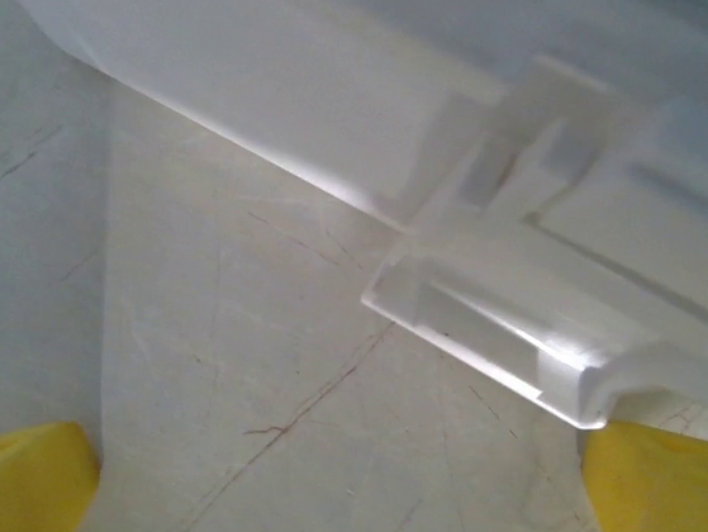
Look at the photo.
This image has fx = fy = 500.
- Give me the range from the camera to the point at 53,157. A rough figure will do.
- 104mm.
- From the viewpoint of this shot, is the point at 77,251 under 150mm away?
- yep
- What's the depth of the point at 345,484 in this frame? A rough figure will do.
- The point at 345,484 sits about 94mm away.
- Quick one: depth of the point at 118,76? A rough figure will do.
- 104mm.
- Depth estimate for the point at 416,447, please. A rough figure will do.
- Around 96mm.
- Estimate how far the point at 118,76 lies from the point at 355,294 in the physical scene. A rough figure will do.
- Best guess: 69mm.
